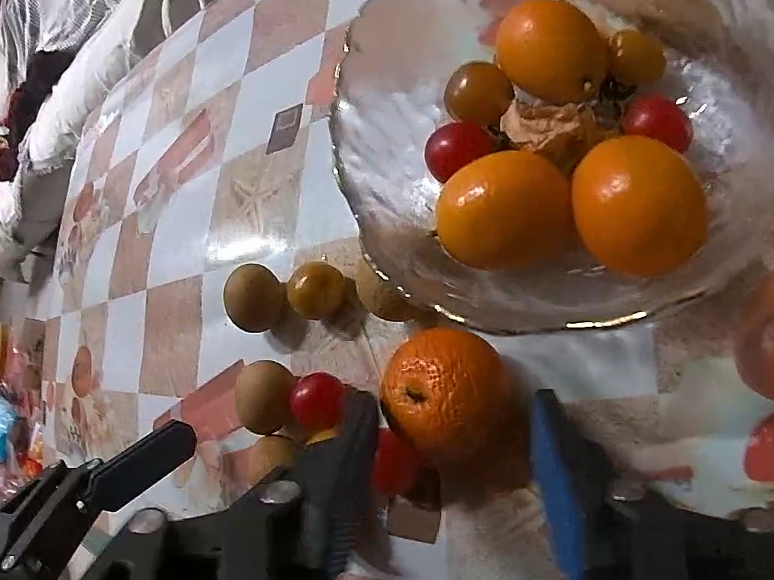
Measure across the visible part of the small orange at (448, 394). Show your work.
Actual span ≈ 3.3 cm
Endpoints: (406, 440), (493, 347)
Span in the image = sqrt((493 - 406)^2 + (440 - 347)^2) = 127 px
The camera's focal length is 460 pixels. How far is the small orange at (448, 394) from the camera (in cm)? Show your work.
Depth = focal length * actual span / span in the image = 460 * 3.3 / 127 = 12.0 cm
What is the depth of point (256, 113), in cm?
21.8
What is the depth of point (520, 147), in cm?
11.7
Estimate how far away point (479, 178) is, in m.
0.11
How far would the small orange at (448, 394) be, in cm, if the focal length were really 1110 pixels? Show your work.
Depth = focal length * actual span / span in the image = 1110 * 3.3 / 127 = 28.8 cm
